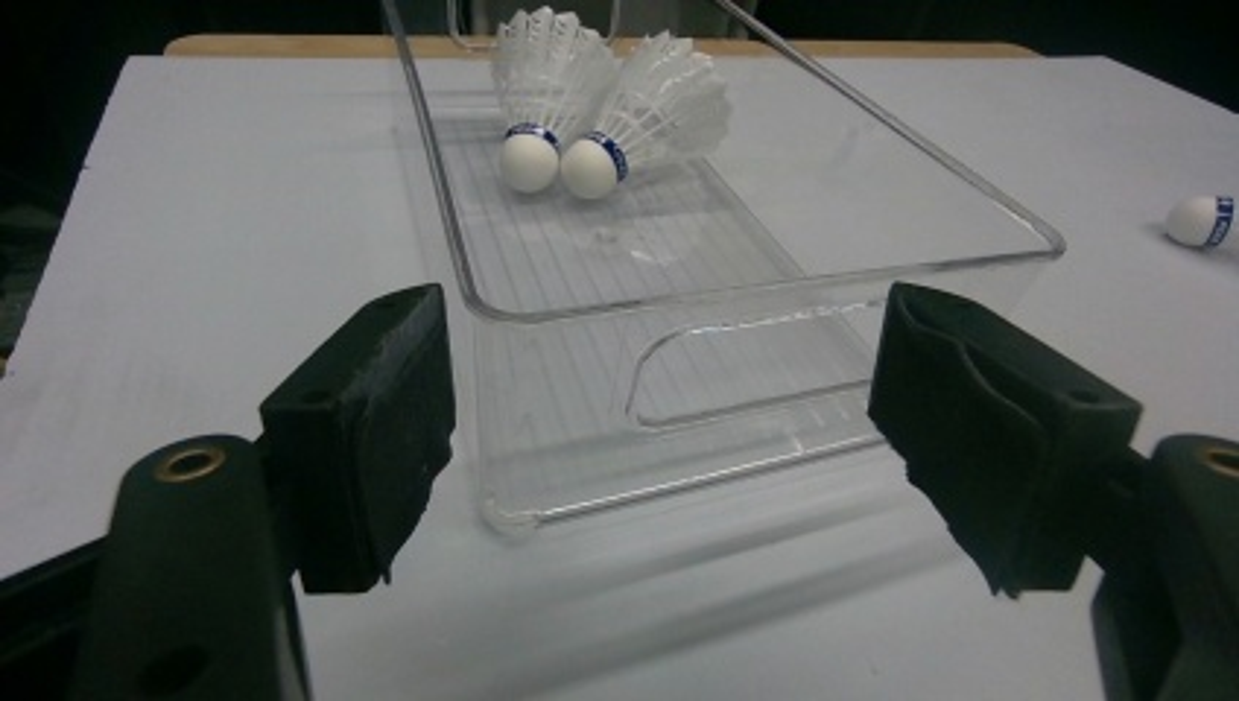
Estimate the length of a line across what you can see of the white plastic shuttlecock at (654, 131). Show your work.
Physical span ~ 4.8 cm
Edges: (607, 100), (692, 156)
Span in the image = sqrt((692 - 607)**2 + (156 - 100)**2) = 102 px
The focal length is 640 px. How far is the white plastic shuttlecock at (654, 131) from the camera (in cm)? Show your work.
Depth = focal length * physical span / span in the image = 640 * 4.8 / 102 = 30.1 cm
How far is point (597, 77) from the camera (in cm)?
29.3
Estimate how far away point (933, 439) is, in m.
0.09
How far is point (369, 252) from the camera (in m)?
0.25
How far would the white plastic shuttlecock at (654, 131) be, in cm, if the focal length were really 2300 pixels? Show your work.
Depth = focal length * physical span / span in the image = 2300 * 4.8 / 102 = 108.2 cm
